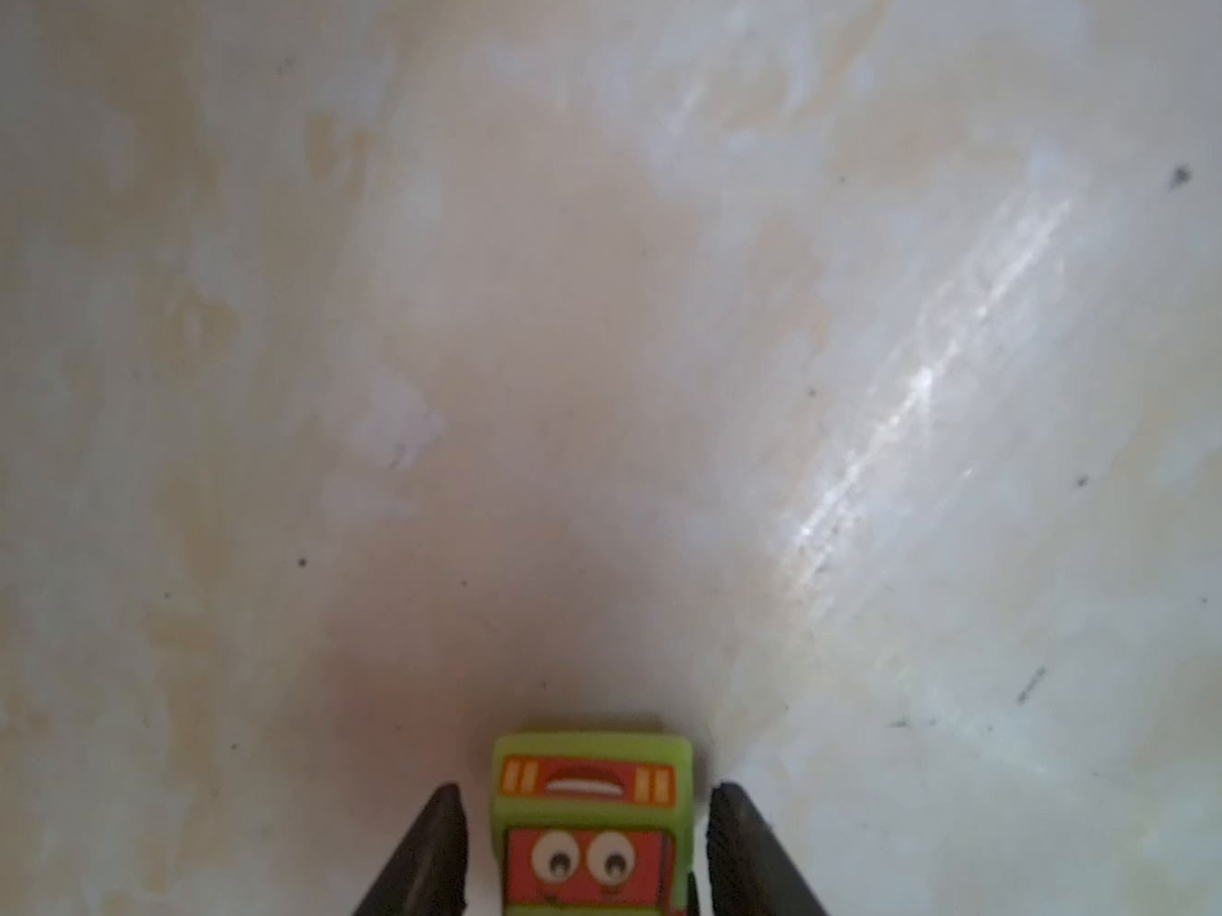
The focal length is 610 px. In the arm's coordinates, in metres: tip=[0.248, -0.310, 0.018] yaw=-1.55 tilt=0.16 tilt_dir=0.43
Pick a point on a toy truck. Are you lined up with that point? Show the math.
Toy truck: at (591, 873)
Spot straight below the gripper: (584, 814)
Gap right in the picture ≈ 0.002 m
Gap up in the picture ≈ 0.006 m, ignoring height (the point only appears below the landing spot because of the viewpoint)
Picture right, in the arm's axes = (cos(yaw), sin(yaw)) = (cos(-1.55), sin(-1.55)) = (0.021, -1.000)
Picture up, in the arm's axes = (-sin(yaw), cos(yaw)) = (1.000, 0.021)
Move = gap right × picture right + gap up × picture up = 0.002 × (0.021, -1.000) + 0.006 × (1.000, 0.021) = (0.006, -0.002) m
New position = tip + move = (0.248, -0.310) + (0.006, -0.002) = (0.254, -0.312) m
Distance to move = √(0.006² + (-0.002)²) = 0.006 m
Lined up (within 0.02 m)? 0.006 < 0.02, so yes
